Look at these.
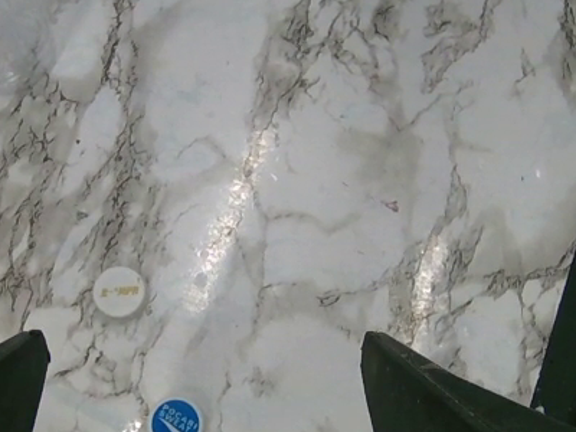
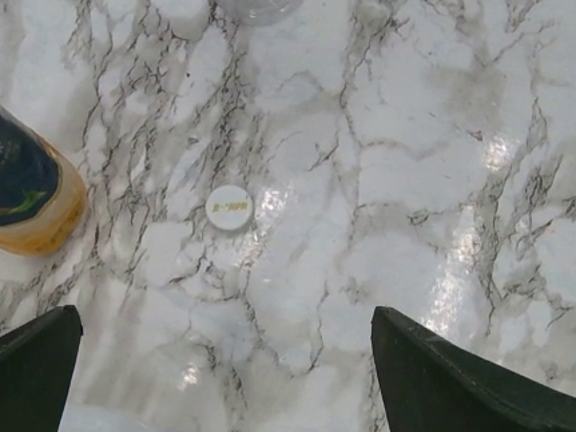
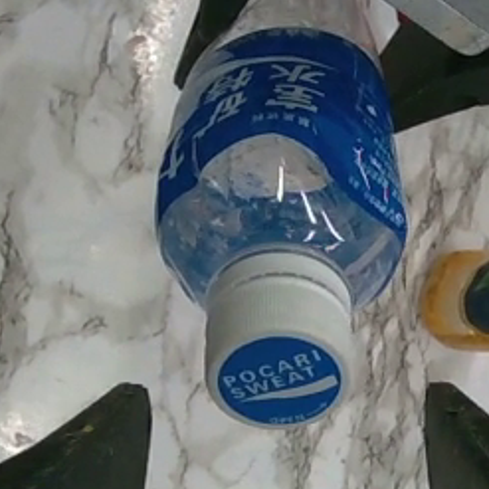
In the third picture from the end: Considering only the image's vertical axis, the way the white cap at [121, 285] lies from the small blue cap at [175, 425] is up.
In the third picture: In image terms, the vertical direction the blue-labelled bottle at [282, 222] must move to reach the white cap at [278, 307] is down.
